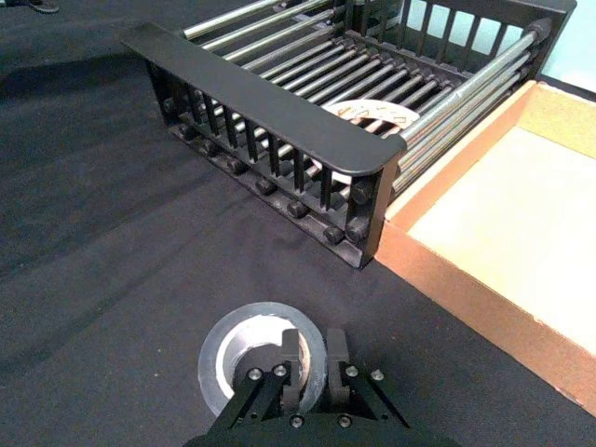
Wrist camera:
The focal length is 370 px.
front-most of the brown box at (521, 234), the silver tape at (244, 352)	the silver tape
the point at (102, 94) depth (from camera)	0.367 meters
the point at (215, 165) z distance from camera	0.290 meters
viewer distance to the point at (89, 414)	0.174 meters
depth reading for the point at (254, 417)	0.139 meters
